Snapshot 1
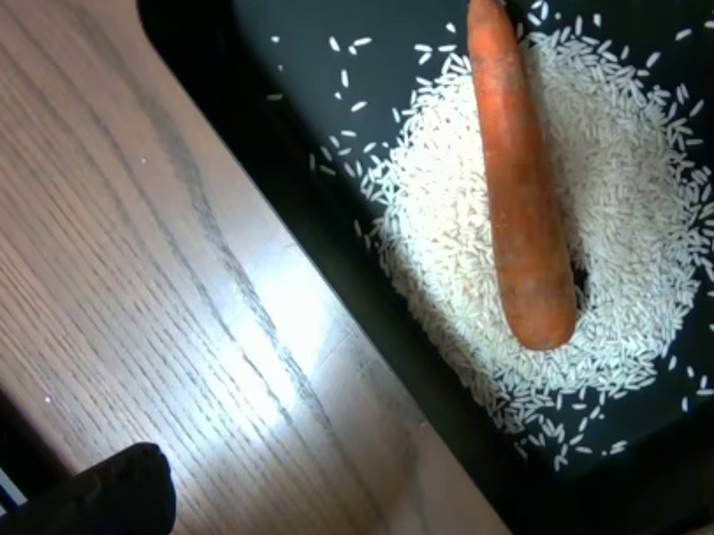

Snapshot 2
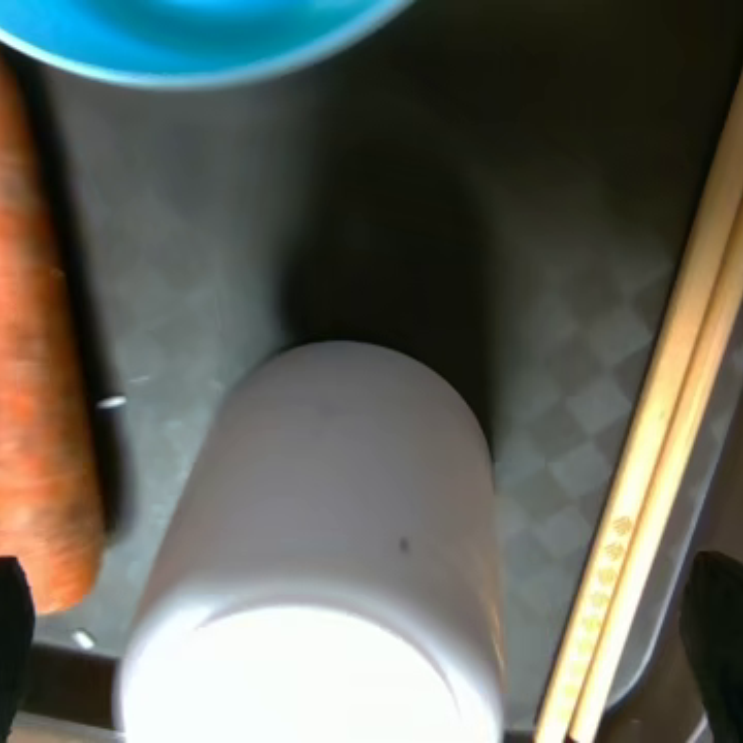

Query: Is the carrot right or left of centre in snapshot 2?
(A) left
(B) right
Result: A
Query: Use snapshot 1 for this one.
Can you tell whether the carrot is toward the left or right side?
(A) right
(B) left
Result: A
